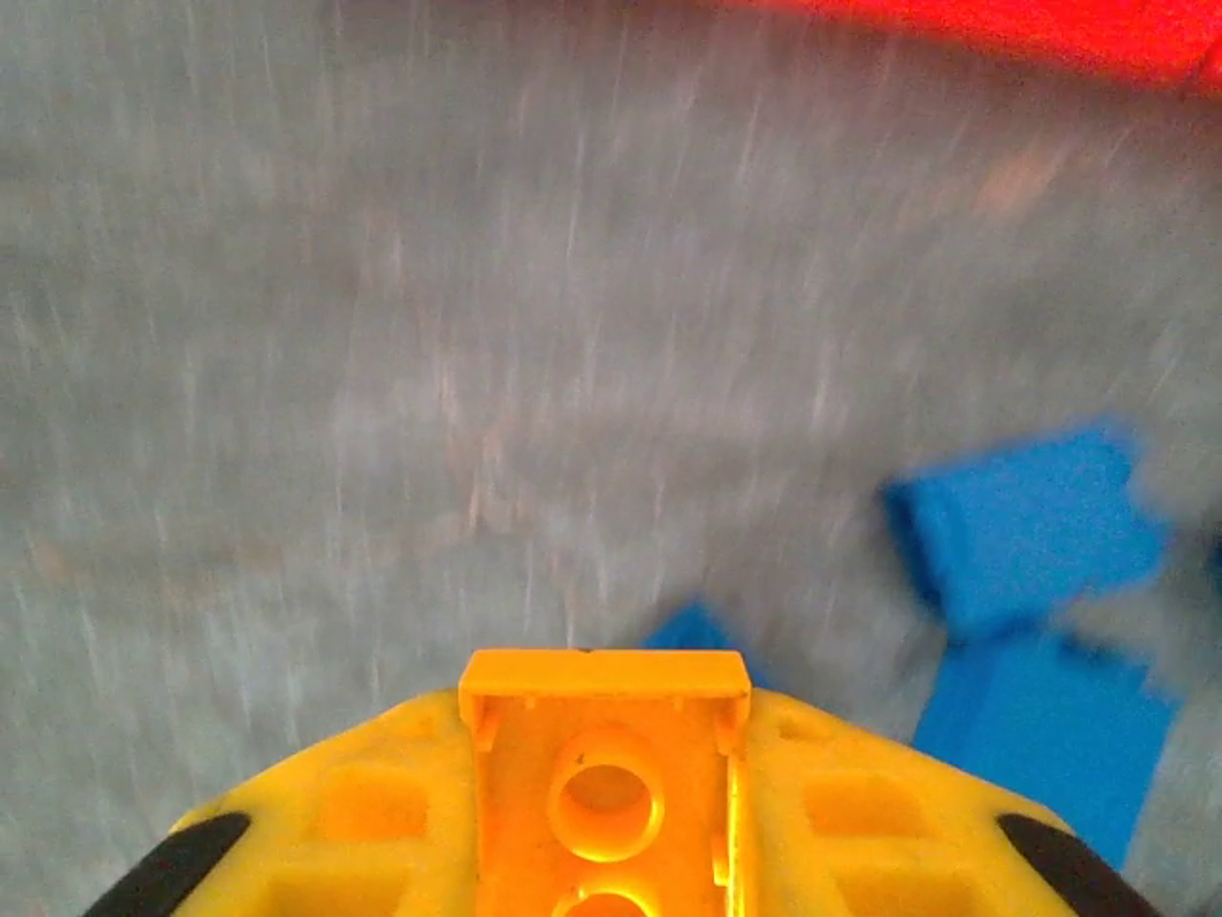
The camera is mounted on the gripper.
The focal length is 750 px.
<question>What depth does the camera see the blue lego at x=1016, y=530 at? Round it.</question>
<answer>6 in</answer>
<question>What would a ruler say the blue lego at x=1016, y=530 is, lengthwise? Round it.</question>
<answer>2 in</answer>
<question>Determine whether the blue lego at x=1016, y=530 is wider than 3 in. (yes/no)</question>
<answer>no</answer>
